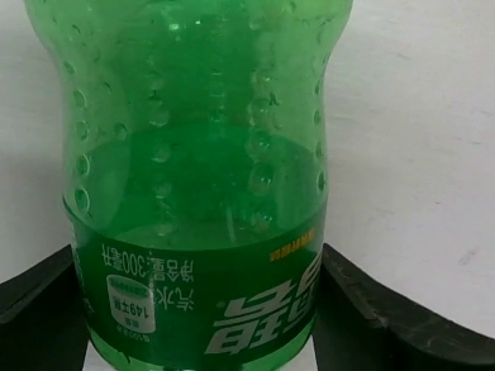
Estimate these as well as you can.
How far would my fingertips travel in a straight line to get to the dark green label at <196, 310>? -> 2.0 in.
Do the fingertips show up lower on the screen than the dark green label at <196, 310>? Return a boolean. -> False.
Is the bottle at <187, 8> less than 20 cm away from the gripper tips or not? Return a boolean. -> true
